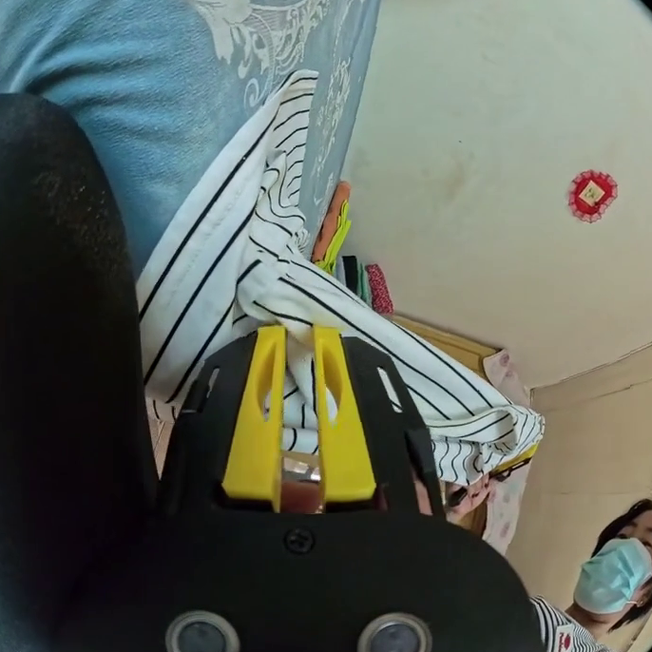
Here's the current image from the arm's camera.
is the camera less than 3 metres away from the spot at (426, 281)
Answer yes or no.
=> yes
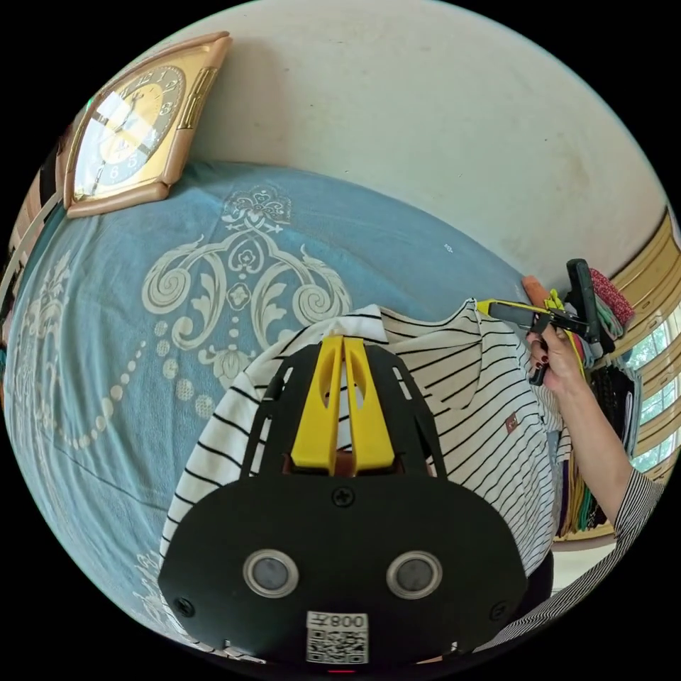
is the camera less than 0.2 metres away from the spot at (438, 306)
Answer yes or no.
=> no
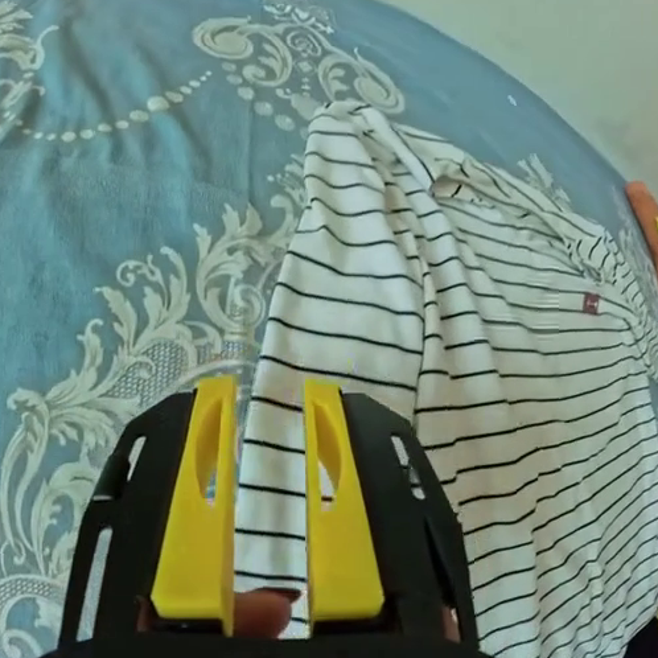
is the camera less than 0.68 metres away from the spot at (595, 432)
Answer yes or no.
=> yes
